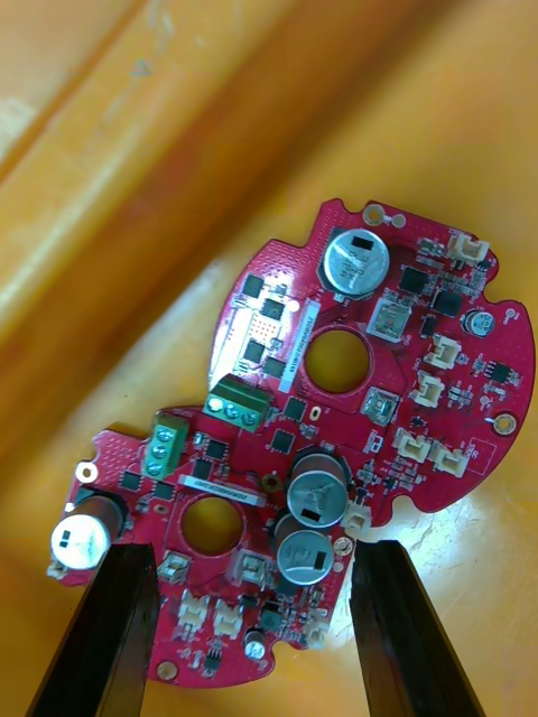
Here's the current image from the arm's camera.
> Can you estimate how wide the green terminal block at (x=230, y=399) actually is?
about 17 mm
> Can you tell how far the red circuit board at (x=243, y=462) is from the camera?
about 137 mm
